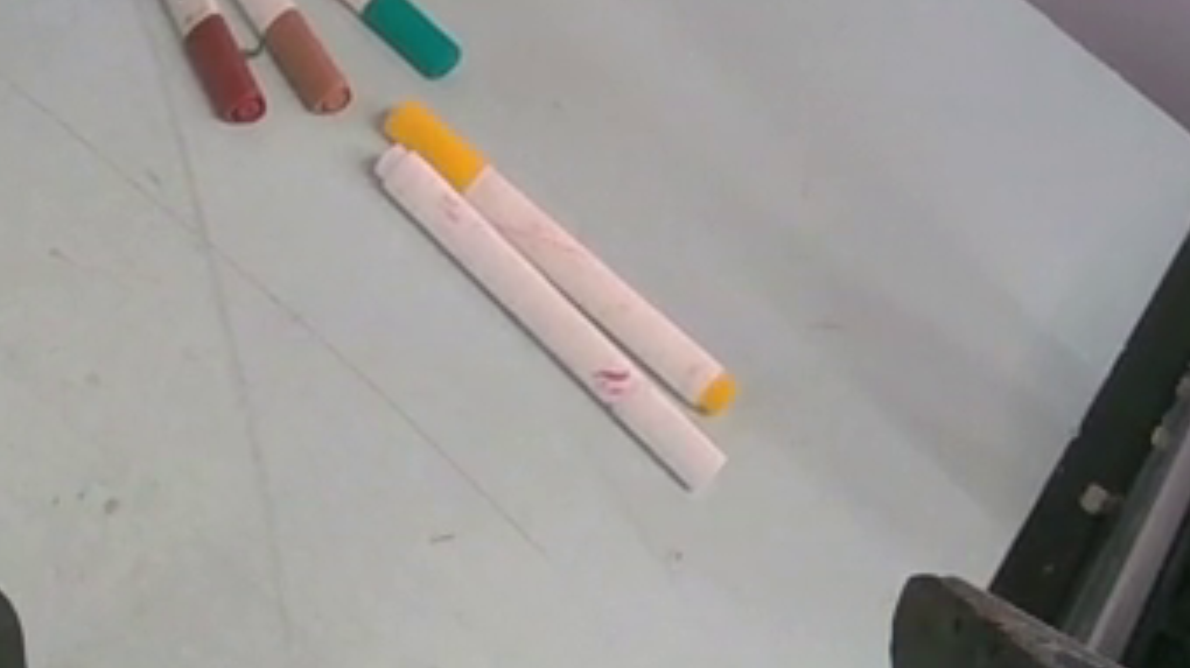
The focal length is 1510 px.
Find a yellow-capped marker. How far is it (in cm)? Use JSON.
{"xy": [621, 309], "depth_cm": 40.9}
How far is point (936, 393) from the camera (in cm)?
45.8
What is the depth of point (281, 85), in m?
0.417
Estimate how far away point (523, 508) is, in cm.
36.2
